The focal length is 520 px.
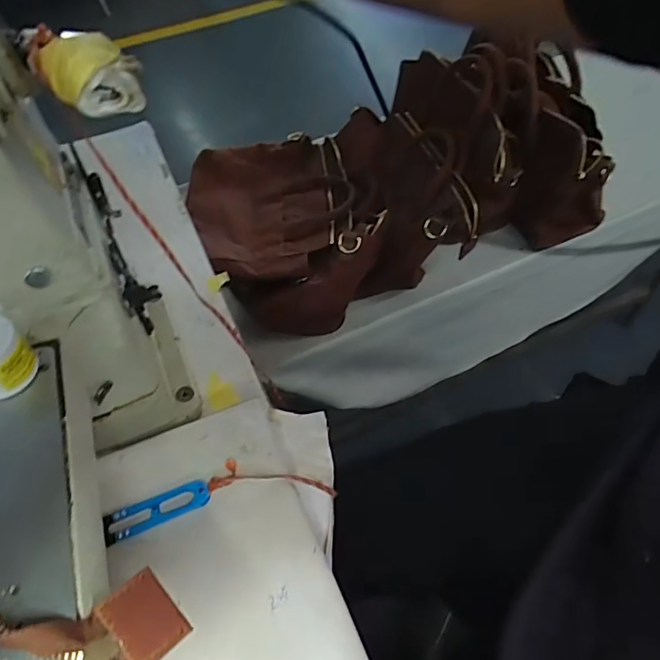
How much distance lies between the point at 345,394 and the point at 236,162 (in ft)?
1.357

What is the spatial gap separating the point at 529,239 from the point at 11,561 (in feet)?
2.514

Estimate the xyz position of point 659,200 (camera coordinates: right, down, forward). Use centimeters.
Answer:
(55.6, -21.8, 88.4)

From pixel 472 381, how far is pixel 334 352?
0.751m

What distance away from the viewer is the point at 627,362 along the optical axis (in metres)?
1.405

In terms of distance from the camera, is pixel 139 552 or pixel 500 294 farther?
pixel 500 294

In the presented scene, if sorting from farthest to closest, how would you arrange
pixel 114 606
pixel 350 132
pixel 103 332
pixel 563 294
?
pixel 563 294 → pixel 350 132 → pixel 103 332 → pixel 114 606

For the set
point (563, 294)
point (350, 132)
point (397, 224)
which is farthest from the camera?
point (563, 294)

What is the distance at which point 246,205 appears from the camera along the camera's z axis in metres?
0.805

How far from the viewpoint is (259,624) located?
33.2 cm

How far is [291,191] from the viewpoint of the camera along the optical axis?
83.5 cm

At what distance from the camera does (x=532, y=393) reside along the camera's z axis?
1.442 m

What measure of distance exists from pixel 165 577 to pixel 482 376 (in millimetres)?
1175

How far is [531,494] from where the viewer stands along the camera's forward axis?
499 mm

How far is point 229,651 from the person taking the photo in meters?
0.324

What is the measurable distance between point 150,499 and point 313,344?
15.26 inches

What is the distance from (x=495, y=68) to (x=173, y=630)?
75.2 cm

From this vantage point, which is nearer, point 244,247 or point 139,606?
point 139,606

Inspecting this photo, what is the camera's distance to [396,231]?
2.280 feet

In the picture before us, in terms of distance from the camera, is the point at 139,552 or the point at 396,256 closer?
the point at 139,552

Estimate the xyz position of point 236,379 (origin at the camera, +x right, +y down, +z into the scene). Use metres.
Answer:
(-0.084, 0.045, 0.465)

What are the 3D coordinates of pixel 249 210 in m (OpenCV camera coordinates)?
(-0.124, -0.186, 0.800)

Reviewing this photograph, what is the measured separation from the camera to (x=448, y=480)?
525mm
